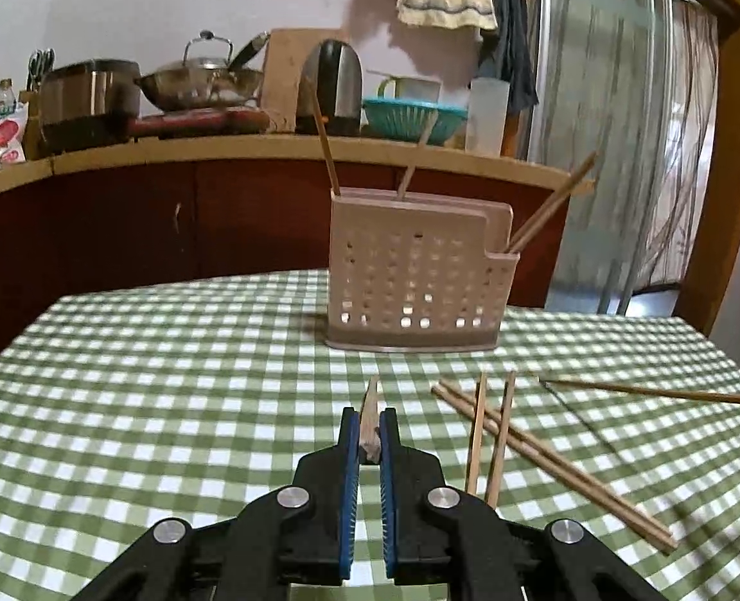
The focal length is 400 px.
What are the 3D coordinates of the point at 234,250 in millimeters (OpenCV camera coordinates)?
(-259, -99, 724)

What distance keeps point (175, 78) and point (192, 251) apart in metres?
0.42

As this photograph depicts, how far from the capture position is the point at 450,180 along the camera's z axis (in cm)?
69.7

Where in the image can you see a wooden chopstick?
[370, 399]

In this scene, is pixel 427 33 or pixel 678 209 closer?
pixel 427 33

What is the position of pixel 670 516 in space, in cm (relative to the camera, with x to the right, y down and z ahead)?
(22.4, 15.6, 19.6)

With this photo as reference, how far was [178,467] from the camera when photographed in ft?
0.73

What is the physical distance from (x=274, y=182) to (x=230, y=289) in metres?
0.26

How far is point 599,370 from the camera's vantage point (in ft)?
1.27

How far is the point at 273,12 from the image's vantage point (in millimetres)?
982

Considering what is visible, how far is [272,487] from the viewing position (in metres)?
0.22

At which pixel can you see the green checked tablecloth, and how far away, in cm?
[146,423], 25.7 cm

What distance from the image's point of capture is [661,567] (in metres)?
0.16

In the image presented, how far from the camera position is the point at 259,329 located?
1.331ft

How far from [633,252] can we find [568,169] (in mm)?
489

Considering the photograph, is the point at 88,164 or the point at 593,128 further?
the point at 593,128

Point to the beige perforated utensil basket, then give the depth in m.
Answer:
[415,287], 0.362 m

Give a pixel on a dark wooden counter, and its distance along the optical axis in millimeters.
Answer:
(114, 210), 664 millimeters

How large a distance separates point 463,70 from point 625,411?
115.5 centimetres

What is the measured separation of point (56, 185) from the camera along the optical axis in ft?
2.04

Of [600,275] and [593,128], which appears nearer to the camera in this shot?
[593,128]
